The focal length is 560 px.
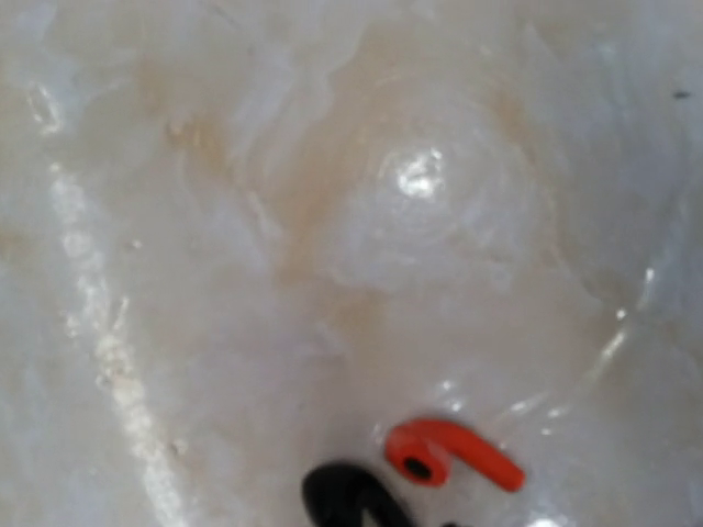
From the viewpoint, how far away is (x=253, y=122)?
127 millimetres

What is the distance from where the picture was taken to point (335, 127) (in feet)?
0.42

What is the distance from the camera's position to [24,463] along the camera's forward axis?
0.402ft

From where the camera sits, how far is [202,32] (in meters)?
0.13

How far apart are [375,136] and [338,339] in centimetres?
4.7

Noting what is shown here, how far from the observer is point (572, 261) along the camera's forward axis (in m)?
0.12

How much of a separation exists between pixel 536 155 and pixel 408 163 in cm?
3.1

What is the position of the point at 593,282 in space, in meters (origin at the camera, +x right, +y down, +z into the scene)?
(0.058, 0.004, 0.124)

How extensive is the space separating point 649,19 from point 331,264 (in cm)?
10.4

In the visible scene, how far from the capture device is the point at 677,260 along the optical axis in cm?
12.4

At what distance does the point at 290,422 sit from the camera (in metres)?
0.12

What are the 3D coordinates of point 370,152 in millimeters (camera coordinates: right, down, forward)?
(6, -25, 126)

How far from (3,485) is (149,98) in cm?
10.3

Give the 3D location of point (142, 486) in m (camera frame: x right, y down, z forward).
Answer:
(-0.048, 0.052, 0.122)

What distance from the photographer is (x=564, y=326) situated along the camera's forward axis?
12.4 centimetres

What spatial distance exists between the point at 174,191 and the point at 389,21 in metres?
0.07

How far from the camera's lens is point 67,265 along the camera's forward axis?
0.12 meters
